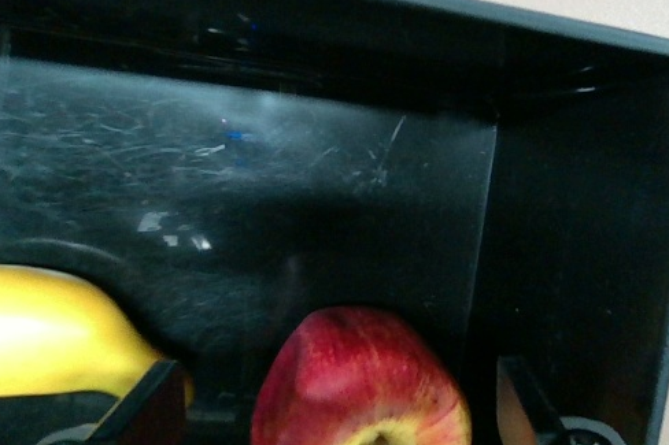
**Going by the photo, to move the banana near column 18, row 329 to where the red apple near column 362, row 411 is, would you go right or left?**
Right.

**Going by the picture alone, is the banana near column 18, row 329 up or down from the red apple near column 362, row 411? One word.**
Up.

